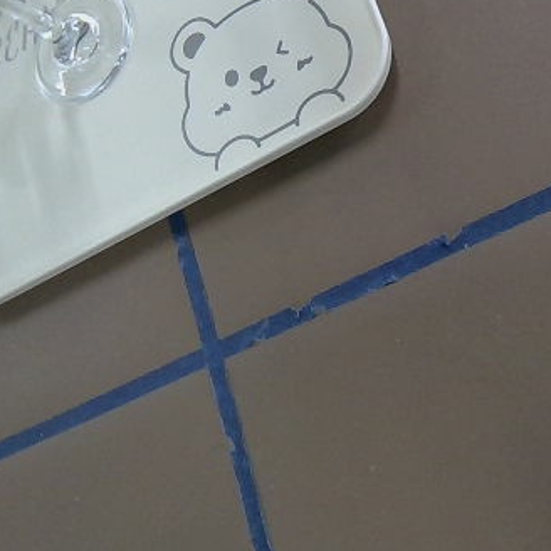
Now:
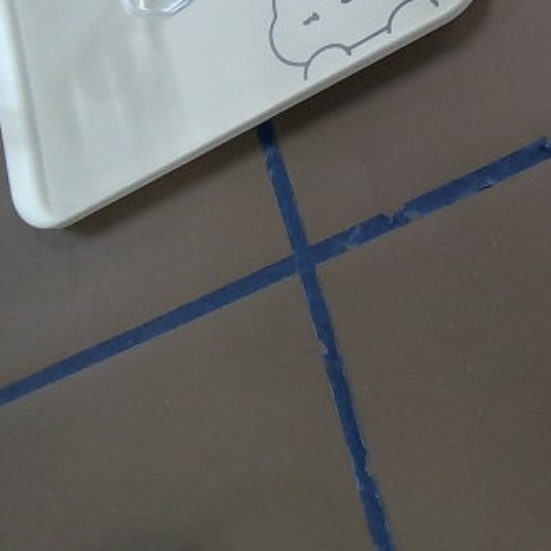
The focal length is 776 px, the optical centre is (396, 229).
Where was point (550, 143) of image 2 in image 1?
[450, 240]
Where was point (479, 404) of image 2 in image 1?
[383, 504]
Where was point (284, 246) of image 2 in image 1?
[194, 339]
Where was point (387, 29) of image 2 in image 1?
[295, 122]
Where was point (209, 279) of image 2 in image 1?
[119, 372]
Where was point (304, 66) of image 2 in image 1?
[215, 156]
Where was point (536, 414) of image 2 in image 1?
[438, 515]
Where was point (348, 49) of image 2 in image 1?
[257, 141]
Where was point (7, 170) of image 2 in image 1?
out of view
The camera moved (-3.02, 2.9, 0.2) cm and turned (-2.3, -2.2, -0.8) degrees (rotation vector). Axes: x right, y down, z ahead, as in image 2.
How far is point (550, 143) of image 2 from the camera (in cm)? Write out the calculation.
In image 1: (450, 240)
Lens distortion: small
With the camera's turn undone = (450, 240) rotated by (2.3, 2.2, 0.8) degrees = (480, 210)
Shift in x = 480 - 550 = -70 px
Pixels from centre = 480 - 396 = 84 px
Depth = (focal length * move right - pixels from centre * move ahead) / shift = (776 * (-3.02) - 84 * 0.2) / (-70) = (-2343.52 - 16.8) / (-70) = -2360.32 / (-70) = 33.7 cm
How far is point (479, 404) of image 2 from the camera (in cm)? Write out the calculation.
In image 1: (383, 504)
Lens distortion: small
With the camera's turn undone = (383, 504) rotated by (2.3, 2.2, 0.8) degrees = (409, 469)
Shift in x = 409 - 479 = -70 px
Pixels from centre = 409 - 396 = 13 px
Depth = (focal length * move right - pixels from centre * move ahead) / shift = (776 * (-3.02) - 13 * 0.2) / (-70) = (-2343.52 - 2.6) / (-70) = -2346.12 / (-70) = 33.5 cm
